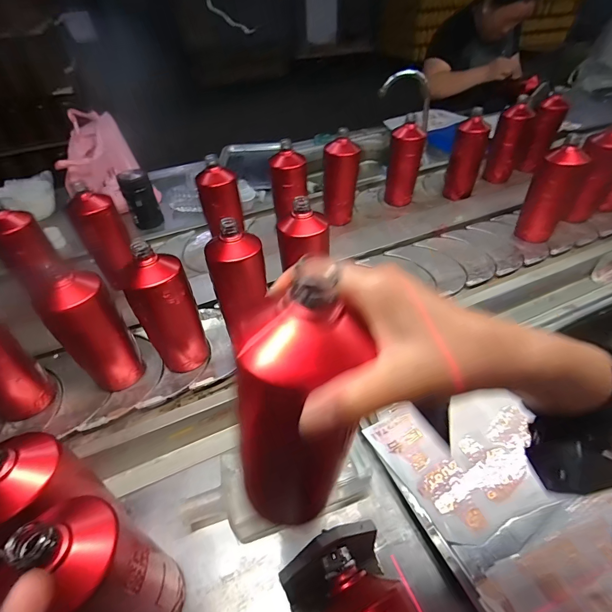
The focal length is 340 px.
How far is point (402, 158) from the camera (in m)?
0.796
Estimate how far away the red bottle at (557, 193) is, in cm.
69.9
